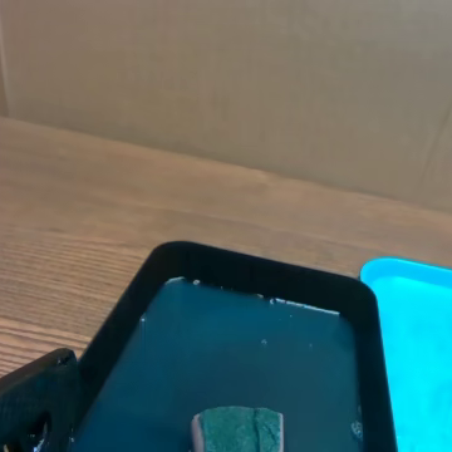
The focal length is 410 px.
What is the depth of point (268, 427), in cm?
22.7
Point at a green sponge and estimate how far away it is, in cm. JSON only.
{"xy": [237, 431], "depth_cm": 22.3}
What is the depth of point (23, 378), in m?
0.075
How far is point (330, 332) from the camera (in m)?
0.339
